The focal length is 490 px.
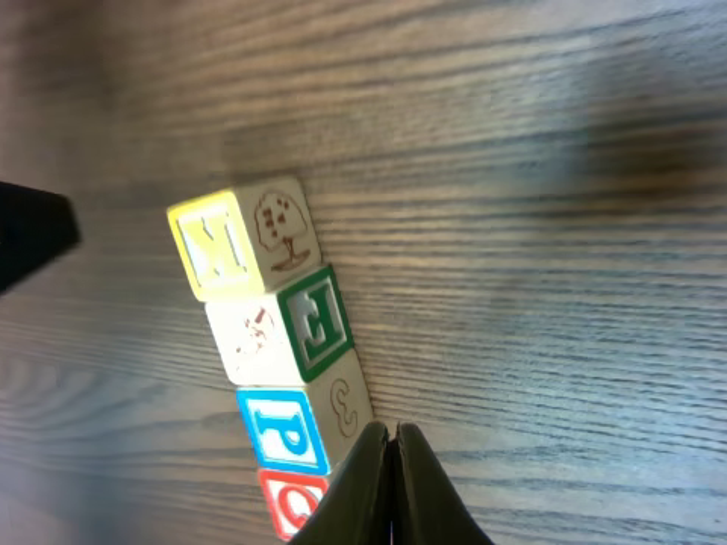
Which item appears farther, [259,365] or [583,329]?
[259,365]

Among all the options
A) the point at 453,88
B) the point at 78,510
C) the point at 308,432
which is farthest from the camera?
the point at 78,510

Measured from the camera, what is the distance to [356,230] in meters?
0.156

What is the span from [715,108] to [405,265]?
8.7 cm

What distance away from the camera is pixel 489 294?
14.0 cm

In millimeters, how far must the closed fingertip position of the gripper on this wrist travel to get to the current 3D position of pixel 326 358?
64

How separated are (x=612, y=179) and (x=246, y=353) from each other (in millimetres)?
114

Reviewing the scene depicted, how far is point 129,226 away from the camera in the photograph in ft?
0.691

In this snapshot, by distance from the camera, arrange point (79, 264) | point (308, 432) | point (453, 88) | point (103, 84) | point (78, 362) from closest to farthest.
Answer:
point (453, 88) < point (308, 432) < point (103, 84) < point (79, 264) < point (78, 362)

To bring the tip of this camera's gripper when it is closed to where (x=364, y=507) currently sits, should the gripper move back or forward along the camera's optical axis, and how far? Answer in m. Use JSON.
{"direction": "back", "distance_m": 0.032}

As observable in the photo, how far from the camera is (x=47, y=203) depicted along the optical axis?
14.4 centimetres

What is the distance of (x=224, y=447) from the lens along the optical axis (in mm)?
225

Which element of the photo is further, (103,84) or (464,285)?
(103,84)

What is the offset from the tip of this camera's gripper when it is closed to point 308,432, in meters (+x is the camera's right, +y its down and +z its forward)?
(-0.022, 0.014, 0.056)

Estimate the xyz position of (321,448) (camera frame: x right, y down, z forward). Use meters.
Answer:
(-0.012, 0.054, 0.150)

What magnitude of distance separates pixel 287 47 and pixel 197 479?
20.3 cm

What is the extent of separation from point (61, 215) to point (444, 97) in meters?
0.115

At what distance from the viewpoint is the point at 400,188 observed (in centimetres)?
14.4

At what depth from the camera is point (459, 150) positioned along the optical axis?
132 millimetres

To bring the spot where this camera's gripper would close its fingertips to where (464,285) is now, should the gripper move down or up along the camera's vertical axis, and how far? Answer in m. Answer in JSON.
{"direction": "up", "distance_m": 0.031}

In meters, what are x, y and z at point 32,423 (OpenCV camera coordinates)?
(-0.207, 0.095, 0.318)

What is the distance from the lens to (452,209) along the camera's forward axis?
0.138 m

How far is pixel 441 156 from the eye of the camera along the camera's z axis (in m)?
0.135

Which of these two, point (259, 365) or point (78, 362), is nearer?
point (259, 365)

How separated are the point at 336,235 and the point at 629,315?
0.089 metres

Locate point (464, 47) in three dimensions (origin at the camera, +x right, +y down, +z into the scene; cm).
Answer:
(2.6, -5.7, 12.3)

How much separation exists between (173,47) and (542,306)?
148 millimetres
